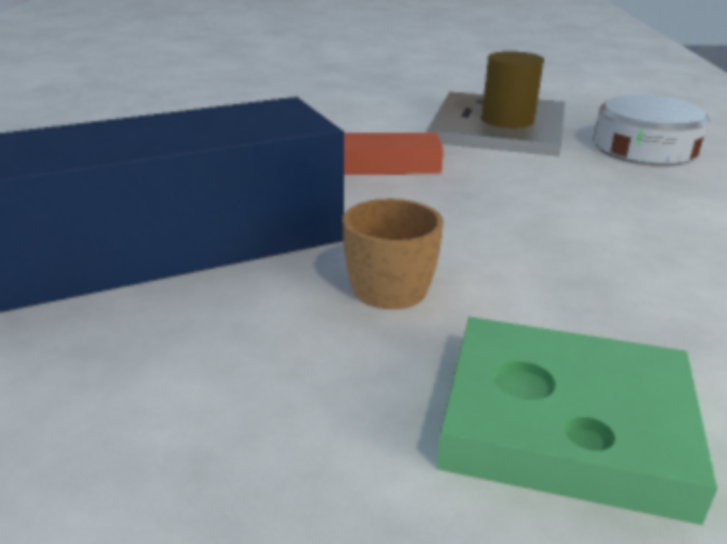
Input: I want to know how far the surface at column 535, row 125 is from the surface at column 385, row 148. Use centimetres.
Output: 16 cm.
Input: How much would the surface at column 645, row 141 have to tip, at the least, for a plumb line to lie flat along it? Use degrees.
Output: 0 deg.
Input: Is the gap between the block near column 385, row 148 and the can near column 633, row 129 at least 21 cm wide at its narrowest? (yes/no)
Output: No.
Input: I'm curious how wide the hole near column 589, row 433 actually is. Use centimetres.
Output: 2 cm.
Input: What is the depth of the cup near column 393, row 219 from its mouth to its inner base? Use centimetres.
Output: 4 cm.
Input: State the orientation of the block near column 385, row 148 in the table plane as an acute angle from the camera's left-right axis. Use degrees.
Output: 4 deg.
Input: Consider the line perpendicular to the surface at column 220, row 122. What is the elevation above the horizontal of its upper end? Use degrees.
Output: 90 deg.
